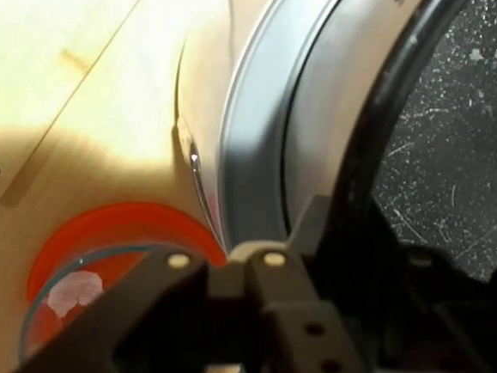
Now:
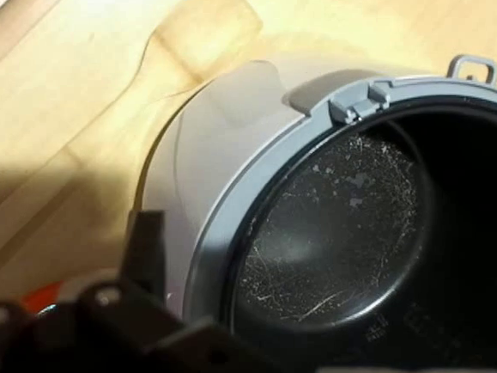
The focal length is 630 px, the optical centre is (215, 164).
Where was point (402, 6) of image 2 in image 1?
out of view
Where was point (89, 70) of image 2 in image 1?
out of view
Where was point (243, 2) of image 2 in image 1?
out of view
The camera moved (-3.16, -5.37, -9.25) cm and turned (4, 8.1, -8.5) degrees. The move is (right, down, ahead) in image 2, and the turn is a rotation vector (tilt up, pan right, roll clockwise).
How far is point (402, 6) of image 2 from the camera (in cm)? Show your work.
Same point in image 1: out of view, so can't triangulate
Depth by eye ≈ 55.8 cm
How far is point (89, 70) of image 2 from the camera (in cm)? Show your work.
Same point in image 1: out of view, so can't triangulate
Depth by eye ≈ 50.0 cm
